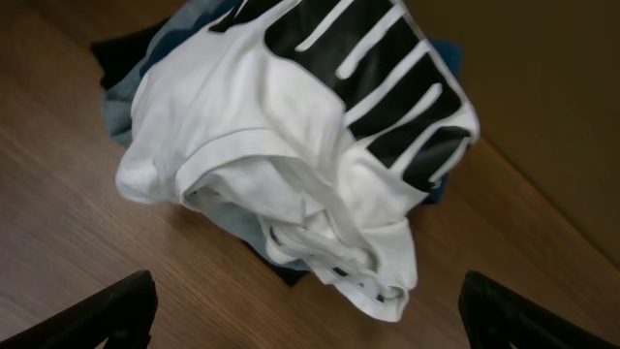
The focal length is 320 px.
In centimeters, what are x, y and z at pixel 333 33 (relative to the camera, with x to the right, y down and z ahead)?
(1.5, -9.3, 20.5)

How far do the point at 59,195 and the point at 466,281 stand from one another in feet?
1.024

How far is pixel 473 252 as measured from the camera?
15.05 inches

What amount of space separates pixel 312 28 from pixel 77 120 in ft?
0.752

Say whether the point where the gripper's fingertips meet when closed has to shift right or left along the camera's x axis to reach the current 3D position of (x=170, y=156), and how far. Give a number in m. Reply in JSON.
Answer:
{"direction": "left", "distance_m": 0.083}

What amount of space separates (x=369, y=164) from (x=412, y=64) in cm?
7.5

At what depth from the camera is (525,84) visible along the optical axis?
0.343 metres

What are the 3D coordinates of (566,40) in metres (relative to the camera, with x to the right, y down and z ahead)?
(0.238, -0.126, 0.289)

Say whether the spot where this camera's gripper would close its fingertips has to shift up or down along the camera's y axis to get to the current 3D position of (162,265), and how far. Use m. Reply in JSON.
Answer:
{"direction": "down", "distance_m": 0.046}

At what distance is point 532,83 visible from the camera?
33.8cm

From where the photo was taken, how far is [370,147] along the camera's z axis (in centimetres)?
20.9

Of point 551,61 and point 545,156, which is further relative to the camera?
point 545,156

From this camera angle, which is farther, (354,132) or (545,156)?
(545,156)

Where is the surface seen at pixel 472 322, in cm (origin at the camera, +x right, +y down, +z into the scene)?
(4.6, 4.2, 8.9)

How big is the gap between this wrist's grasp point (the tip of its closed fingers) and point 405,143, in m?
0.146

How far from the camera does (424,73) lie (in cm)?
21.6

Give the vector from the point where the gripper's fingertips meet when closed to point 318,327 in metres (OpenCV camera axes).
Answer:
(0.009, 0.115, 0.212)

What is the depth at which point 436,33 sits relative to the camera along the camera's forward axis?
0.365 metres

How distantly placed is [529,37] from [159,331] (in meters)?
0.439

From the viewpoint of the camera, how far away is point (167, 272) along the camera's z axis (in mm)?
278

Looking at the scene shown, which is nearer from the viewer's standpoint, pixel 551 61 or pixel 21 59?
pixel 21 59

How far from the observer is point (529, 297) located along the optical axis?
39.5cm

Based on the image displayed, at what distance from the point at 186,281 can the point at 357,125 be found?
205mm

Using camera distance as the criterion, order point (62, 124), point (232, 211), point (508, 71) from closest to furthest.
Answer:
point (232, 211) < point (62, 124) < point (508, 71)

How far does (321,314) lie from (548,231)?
343 mm

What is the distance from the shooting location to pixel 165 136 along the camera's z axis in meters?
0.192

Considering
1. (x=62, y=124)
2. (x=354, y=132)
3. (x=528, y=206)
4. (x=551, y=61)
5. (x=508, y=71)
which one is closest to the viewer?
(x=354, y=132)
